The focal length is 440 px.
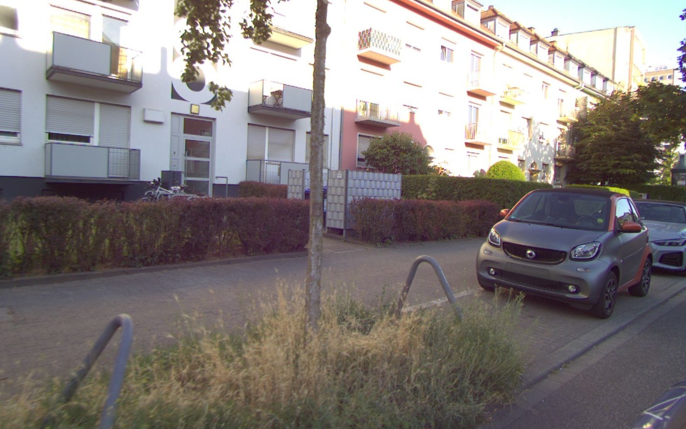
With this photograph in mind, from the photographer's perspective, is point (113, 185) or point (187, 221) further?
point (113, 185)

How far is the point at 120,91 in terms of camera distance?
1268 centimetres

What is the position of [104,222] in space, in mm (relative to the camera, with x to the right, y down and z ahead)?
(-3309, 113, 5816)

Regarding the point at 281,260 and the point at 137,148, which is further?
the point at 137,148

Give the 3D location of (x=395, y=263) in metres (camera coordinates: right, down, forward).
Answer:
(0.95, 0.86, 8.11)

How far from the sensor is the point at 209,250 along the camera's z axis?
7277mm

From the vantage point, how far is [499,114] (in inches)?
1143

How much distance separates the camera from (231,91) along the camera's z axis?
12.4 feet

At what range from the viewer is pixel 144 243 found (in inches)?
249

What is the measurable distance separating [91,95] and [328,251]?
8.78 metres

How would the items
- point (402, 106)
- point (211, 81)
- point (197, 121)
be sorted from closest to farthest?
point (211, 81) < point (197, 121) < point (402, 106)

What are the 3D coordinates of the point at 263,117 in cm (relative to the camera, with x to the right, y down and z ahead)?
(-305, -359, 1636)

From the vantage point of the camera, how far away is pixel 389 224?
10.2m

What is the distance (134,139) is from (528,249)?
460 inches

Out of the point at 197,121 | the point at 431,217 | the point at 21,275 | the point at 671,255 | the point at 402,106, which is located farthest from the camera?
the point at 402,106

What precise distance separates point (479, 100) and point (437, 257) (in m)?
20.7

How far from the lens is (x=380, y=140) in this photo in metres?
18.5

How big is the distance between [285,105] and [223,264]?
9936 millimetres

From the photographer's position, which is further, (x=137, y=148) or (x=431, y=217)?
(x=137, y=148)

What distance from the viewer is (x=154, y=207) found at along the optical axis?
20.7 feet

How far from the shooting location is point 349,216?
35.6 ft

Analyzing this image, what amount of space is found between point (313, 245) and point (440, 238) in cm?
411

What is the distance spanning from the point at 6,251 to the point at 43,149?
7.64 m
